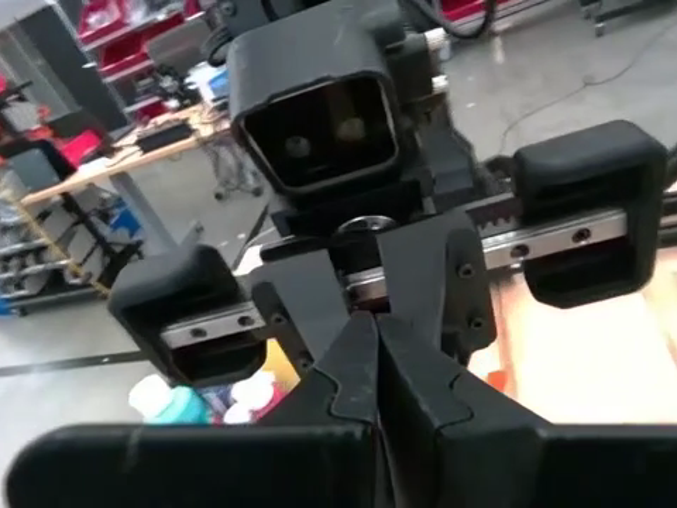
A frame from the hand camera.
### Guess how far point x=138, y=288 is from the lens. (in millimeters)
161 mm.

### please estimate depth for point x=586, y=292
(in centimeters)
16.4 cm.

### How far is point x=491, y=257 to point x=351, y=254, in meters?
0.048 m.

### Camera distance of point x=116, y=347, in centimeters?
235.6 cm.

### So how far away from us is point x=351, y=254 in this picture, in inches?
6.4 in.

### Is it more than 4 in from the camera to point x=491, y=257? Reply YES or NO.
YES.

